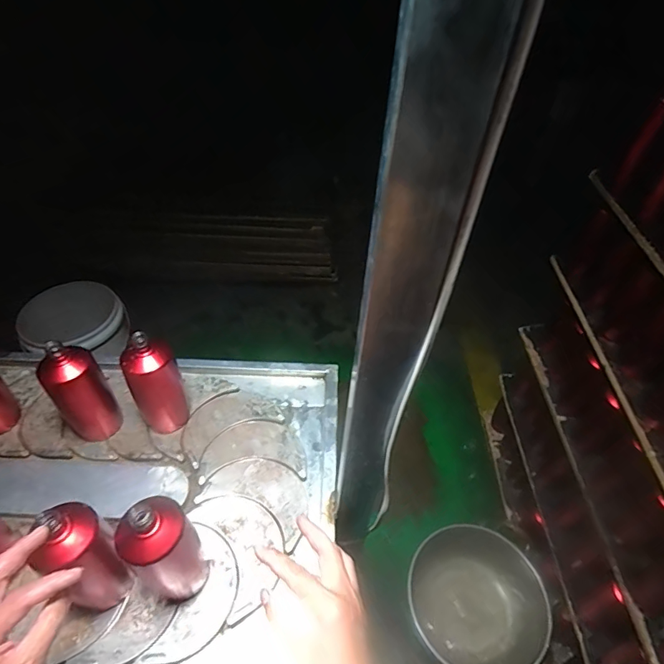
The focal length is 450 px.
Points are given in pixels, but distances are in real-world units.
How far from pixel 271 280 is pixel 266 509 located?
1.379 meters

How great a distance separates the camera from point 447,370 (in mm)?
1537

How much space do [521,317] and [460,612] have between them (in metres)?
0.982

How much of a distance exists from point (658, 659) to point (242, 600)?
666 millimetres

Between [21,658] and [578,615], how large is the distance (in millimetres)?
1046

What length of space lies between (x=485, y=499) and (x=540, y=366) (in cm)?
69.5

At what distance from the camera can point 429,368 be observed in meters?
1.512

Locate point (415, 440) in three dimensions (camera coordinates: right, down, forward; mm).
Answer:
(286, 371, 1552)

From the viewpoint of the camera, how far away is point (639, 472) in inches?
31.87

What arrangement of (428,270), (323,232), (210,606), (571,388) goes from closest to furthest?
(428,270) → (210,606) → (571,388) → (323,232)

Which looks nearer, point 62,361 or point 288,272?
point 62,361

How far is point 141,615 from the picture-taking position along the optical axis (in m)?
0.616

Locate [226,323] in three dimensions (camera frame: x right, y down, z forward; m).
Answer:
(-0.445, -0.037, 1.910)

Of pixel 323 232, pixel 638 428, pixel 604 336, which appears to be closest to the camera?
pixel 638 428

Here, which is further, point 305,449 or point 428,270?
point 305,449

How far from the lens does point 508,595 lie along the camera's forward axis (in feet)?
3.690

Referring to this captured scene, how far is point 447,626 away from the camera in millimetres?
1145

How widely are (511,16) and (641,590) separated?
942 millimetres

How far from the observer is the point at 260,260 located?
1939mm

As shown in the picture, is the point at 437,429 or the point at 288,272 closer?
the point at 437,429

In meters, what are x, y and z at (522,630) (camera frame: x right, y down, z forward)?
(0.451, 0.706, 1.078)

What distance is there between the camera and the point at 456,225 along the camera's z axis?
0.321m

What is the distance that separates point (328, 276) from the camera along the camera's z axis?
2.025m
